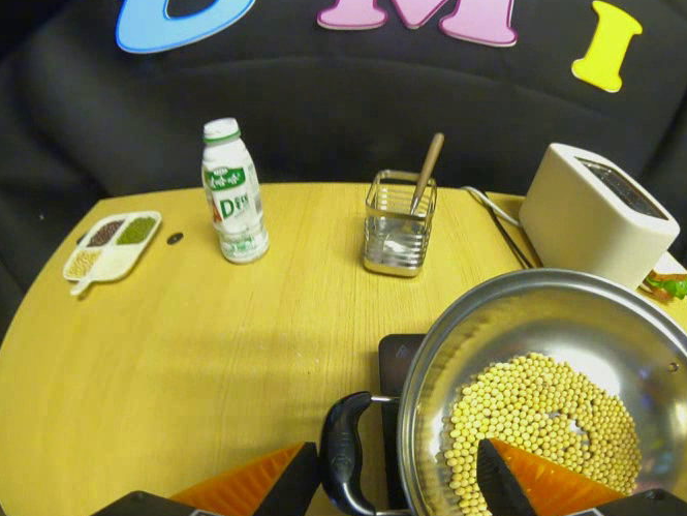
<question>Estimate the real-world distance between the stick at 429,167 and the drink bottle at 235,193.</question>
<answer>roughly 228 millimetres</answer>
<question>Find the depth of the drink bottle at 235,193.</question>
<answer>Depth: 351 millimetres.</answer>
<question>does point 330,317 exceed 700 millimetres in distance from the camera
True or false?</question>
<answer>false</answer>
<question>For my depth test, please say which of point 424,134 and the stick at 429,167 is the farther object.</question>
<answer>It's point 424,134.</answer>
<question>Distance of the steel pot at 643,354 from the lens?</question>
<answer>Around 187 millimetres.</answer>
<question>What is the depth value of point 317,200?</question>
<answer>Roughly 537 millimetres.</answer>
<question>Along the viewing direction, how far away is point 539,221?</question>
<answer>About 408 millimetres.</answer>
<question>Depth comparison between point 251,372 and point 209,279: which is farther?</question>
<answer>Point 209,279 lies farther out.</answer>
